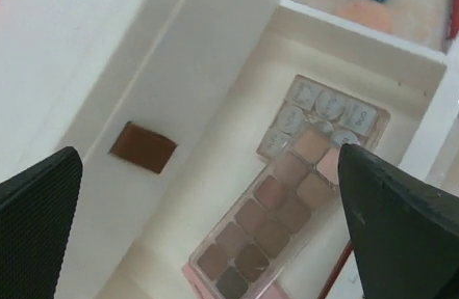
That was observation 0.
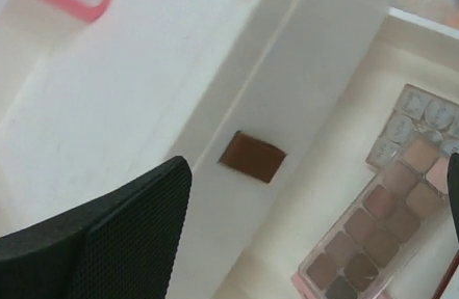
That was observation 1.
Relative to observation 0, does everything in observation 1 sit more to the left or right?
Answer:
Right.
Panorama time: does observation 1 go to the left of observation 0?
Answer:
Yes.
